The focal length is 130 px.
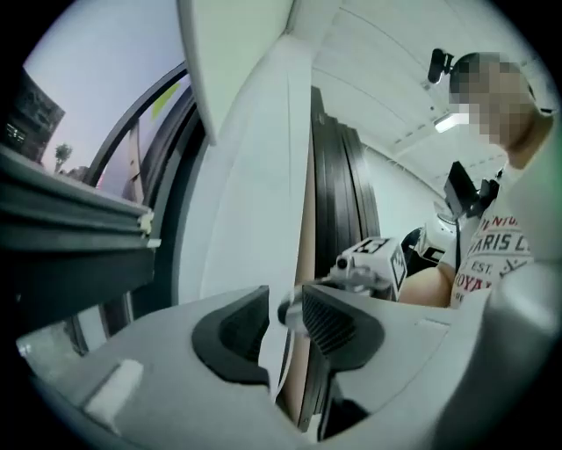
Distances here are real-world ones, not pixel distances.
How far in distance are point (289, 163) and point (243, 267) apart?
0.257 meters

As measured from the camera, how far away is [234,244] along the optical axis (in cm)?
25.6

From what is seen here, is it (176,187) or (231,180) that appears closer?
(176,187)

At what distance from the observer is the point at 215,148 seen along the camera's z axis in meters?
0.267

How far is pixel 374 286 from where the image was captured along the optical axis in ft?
0.451

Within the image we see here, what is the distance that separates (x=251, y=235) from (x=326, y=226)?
0.697 ft

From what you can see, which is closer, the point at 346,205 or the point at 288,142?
the point at 288,142

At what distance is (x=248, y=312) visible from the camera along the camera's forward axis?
0.071 m

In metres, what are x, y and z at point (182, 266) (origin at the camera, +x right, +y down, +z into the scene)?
(-0.205, 0.088, 0.226)

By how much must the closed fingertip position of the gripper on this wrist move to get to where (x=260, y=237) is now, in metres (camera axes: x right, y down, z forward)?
(-0.054, -0.024, 0.160)

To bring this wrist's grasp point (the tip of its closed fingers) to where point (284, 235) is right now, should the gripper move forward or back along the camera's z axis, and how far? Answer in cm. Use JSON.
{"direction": "forward", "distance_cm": 17.3}

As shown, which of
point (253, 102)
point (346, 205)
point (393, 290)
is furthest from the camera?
point (346, 205)

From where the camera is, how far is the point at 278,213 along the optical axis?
285 millimetres

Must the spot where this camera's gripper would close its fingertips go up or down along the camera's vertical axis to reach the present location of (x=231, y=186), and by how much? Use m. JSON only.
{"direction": "up", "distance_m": 0.132}

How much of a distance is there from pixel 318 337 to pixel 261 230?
0.728 ft

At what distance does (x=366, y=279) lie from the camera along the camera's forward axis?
151 millimetres

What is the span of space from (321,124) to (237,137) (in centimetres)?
31.7

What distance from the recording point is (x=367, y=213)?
546mm

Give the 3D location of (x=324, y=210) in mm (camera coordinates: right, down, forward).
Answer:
(120, -37, 369)

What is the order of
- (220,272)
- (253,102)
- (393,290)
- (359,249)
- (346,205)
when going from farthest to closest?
(346,205), (253,102), (220,272), (359,249), (393,290)

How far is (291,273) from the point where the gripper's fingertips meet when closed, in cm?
17.6

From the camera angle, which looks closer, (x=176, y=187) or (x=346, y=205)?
(x=176, y=187)

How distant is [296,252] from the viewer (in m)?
0.284

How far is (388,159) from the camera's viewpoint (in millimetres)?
1888

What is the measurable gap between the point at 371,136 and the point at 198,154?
253.0 cm

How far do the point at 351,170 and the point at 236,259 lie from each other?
1.989 feet

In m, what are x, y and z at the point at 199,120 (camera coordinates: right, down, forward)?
(-0.189, -0.235, 0.228)
